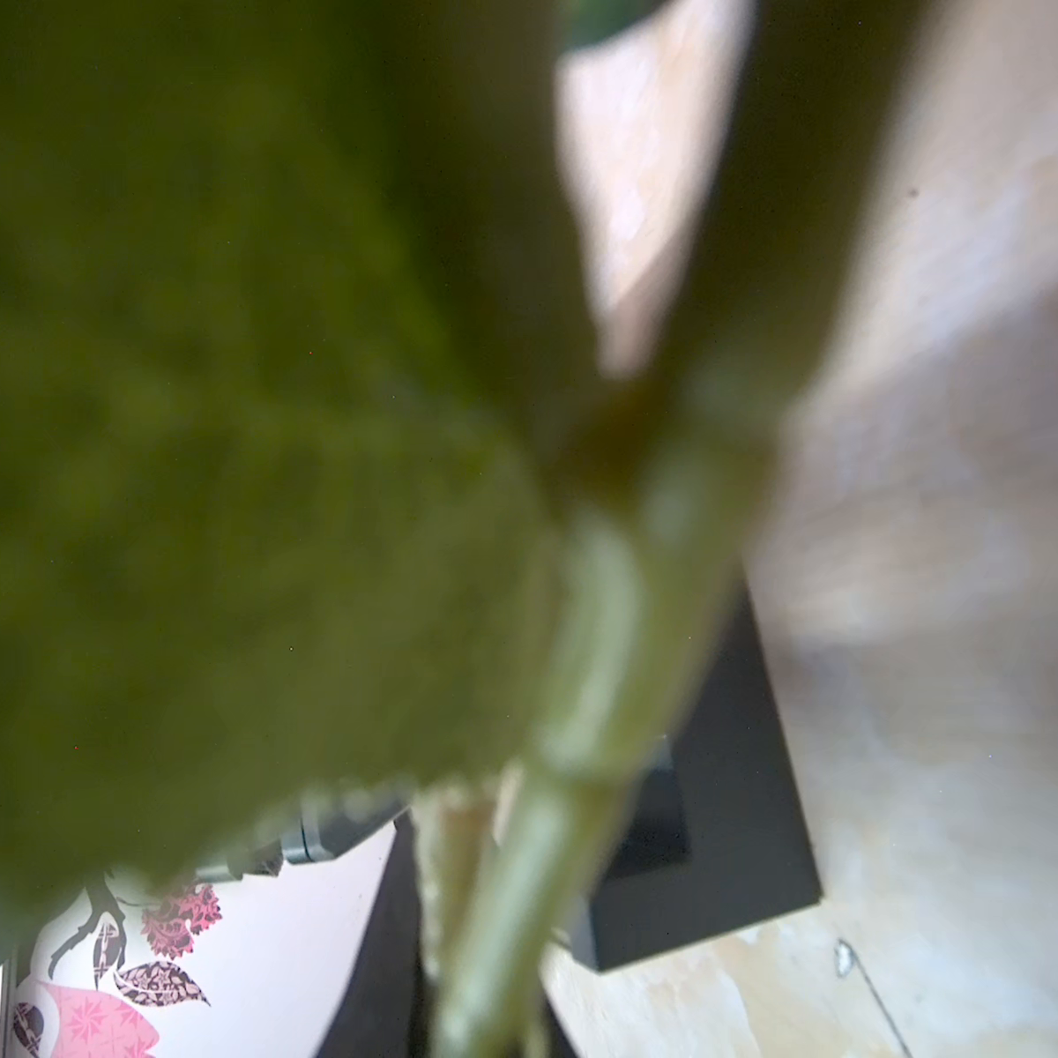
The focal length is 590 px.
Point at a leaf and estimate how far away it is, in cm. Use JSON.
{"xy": [158, 986], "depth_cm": 61.7}
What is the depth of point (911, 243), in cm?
10.6
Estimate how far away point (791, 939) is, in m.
0.14
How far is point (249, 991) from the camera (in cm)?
62.9
